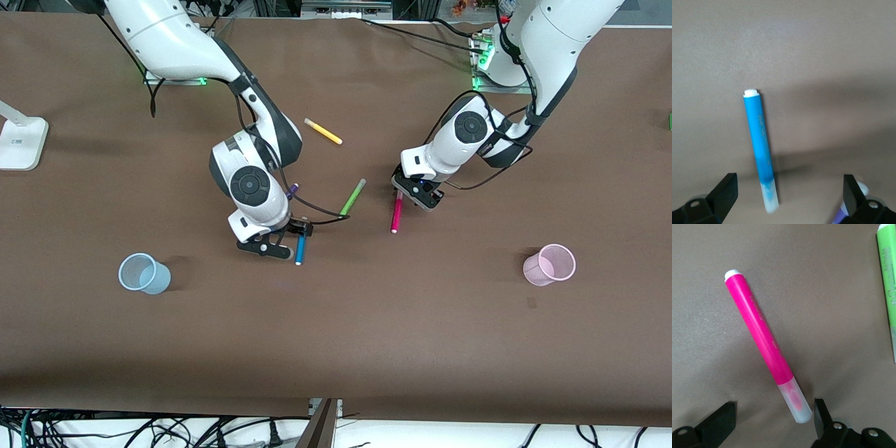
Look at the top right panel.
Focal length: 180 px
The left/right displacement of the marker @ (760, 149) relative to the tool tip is 3.4 cm to the left.
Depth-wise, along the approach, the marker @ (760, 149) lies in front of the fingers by 2.3 cm.
